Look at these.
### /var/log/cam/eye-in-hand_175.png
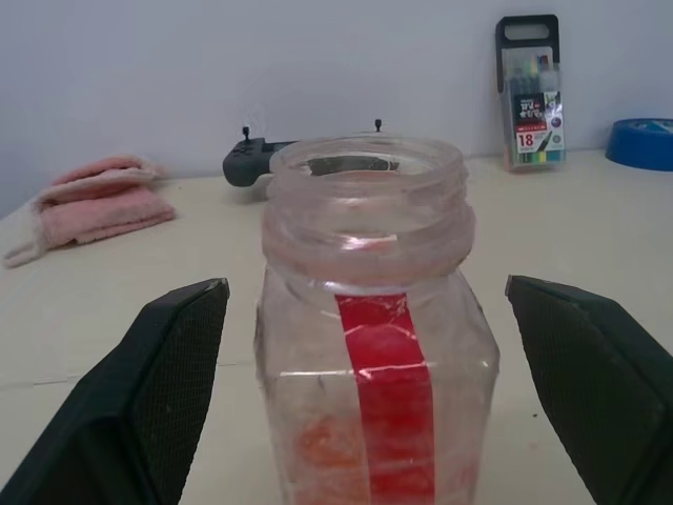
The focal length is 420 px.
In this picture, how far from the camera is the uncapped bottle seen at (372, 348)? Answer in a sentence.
From the look of it, the uncapped bottle seen at (372, 348) is 8.5 centimeters from the camera.
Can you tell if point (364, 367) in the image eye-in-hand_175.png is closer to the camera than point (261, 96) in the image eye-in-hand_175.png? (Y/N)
Y
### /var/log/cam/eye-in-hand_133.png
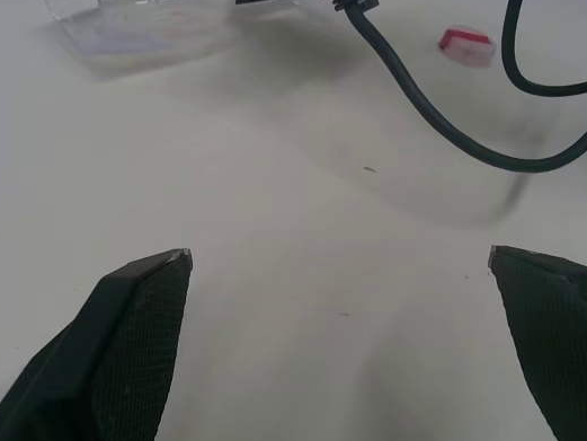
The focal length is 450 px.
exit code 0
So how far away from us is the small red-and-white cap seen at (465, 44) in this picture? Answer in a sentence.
The small red-and-white cap seen at (465, 44) appears at a camera distance of 29.9 centimeters.
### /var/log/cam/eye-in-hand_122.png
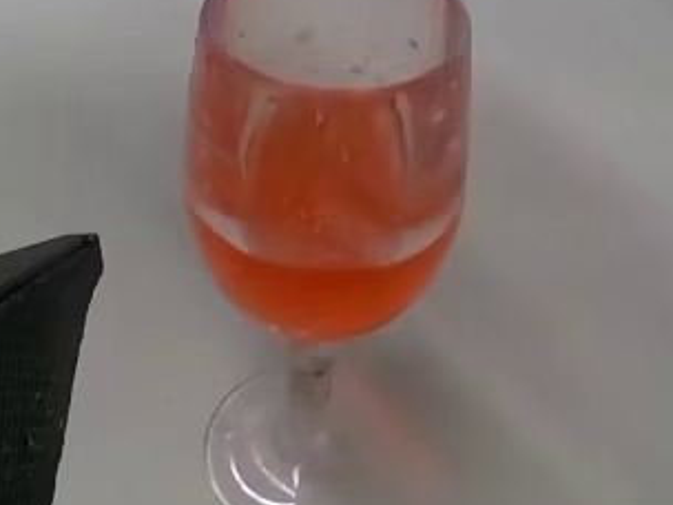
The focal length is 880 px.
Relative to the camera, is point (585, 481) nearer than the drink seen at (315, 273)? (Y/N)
N
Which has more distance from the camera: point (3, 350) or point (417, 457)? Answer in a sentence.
As for point (417, 457) and point (3, 350), the farther away is point (417, 457).
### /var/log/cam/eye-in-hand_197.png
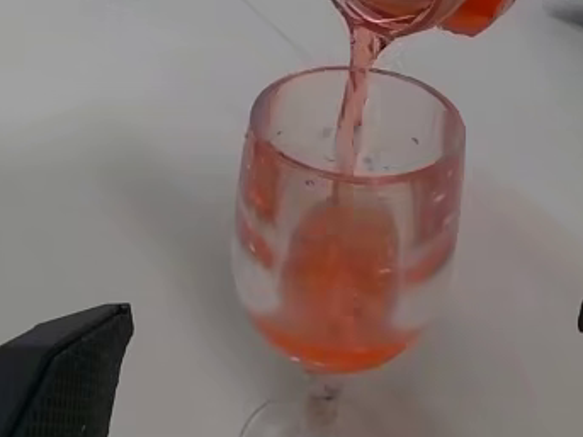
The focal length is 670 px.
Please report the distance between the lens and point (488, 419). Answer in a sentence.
Point (488, 419) appears at a camera distance of 31.3 centimeters.
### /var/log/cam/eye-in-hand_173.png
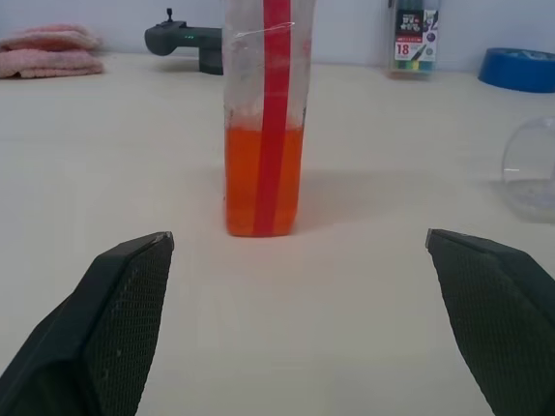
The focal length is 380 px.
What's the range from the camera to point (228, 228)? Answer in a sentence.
From the viewpoint of this photo, point (228, 228) is 22.2 centimeters away.
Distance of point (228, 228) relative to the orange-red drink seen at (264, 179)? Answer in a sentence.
A straight line from the orange-red drink seen at (264, 179) to point (228, 228) would be 3.6 centimeters long.
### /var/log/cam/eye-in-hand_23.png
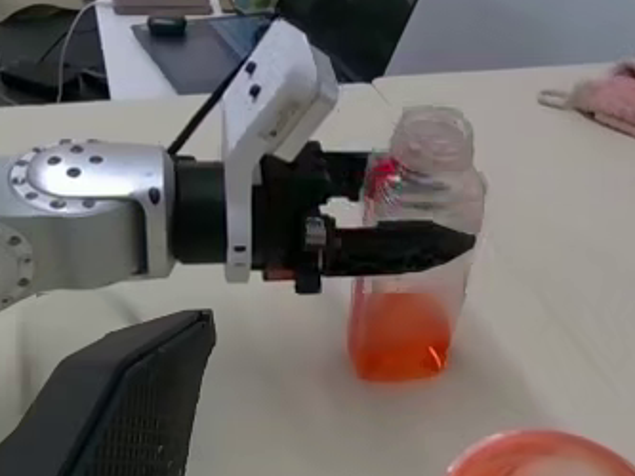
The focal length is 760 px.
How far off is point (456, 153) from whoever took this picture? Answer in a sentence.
Point (456, 153) is at a depth of 36.3 centimeters.
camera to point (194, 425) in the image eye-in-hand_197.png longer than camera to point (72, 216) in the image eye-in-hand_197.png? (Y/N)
N
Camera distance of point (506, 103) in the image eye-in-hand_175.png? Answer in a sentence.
Relative to the camera, point (506, 103) in the image eye-in-hand_175.png sits at a depth of 55.4 centimeters.
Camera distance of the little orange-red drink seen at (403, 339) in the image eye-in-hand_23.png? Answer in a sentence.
The camera sees the little orange-red drink seen at (403, 339) in the image eye-in-hand_23.png at a depth of 41.4 centimeters.
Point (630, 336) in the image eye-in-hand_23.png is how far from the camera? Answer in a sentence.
Seen from the camera, point (630, 336) in the image eye-in-hand_23.png lies at a depth of 46.8 centimeters.
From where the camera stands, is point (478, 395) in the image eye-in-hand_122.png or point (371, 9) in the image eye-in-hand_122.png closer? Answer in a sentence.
Looking at point (478, 395) in the image eye-in-hand_122.png and point (371, 9) in the image eye-in-hand_122.png, what sits nearer the lens is point (371, 9) in the image eye-in-hand_122.png.
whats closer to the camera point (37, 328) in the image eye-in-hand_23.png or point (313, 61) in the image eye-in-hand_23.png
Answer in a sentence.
Checking point (37, 328) in the image eye-in-hand_23.png against point (313, 61) in the image eye-in-hand_23.png, the one with less depth is point (313, 61) in the image eye-in-hand_23.png.
